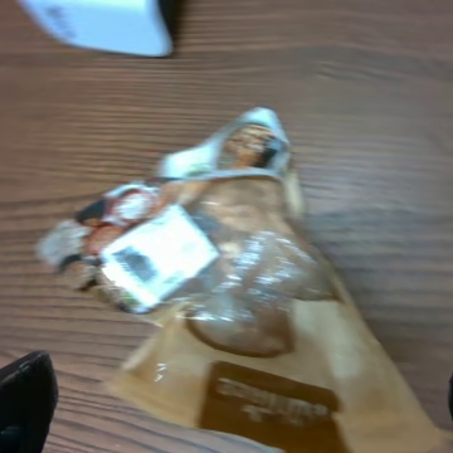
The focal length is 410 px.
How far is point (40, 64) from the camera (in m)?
0.293
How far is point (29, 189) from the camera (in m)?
0.286
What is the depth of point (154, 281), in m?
0.217
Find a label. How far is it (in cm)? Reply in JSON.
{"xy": [162, 252], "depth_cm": 21.8}
